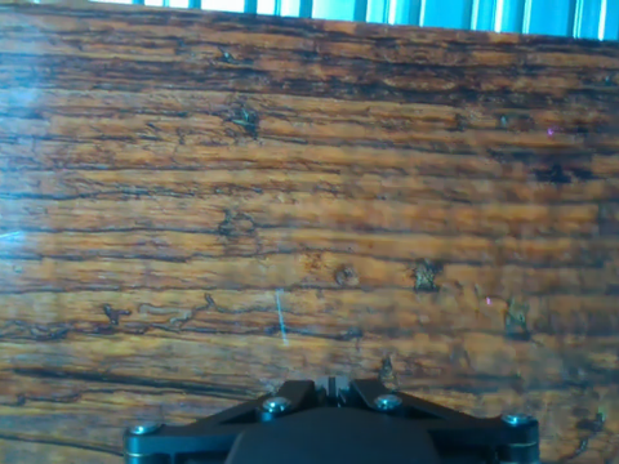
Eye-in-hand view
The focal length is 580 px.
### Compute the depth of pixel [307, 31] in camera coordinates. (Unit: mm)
Approximately 437 mm

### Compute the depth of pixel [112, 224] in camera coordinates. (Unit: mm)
Approximately 436 mm

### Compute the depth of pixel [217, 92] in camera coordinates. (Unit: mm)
Approximately 436 mm

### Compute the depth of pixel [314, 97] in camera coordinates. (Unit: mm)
Approximately 437 mm

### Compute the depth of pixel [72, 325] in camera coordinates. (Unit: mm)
Approximately 437 mm

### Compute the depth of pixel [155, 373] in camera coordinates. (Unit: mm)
Approximately 438 mm

